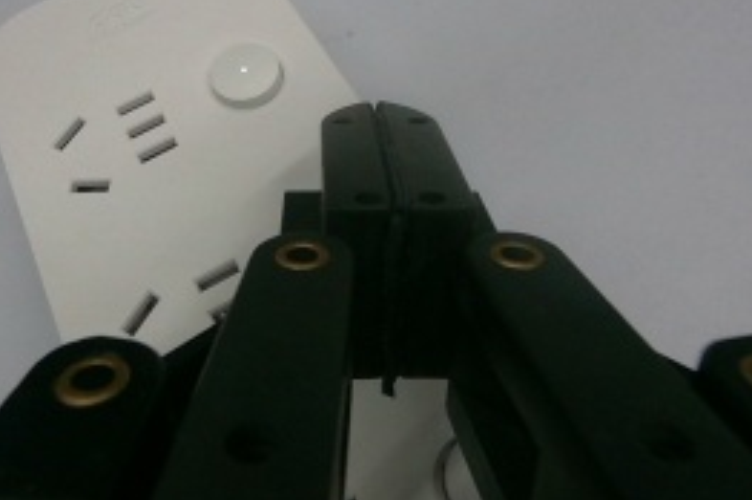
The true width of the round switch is 1.4 centimeters.
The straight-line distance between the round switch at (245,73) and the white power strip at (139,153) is 2.6 centimeters.
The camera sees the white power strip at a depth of 11.9 centimeters.
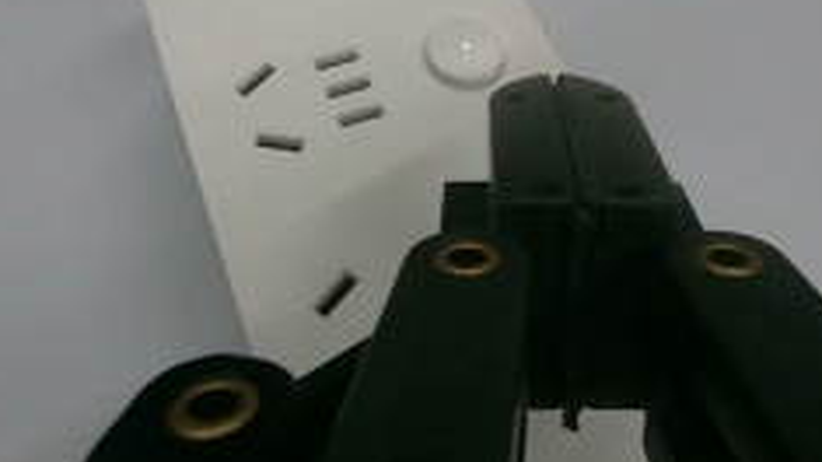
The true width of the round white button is 1.4 centimeters.
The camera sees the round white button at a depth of 13.7 centimeters.
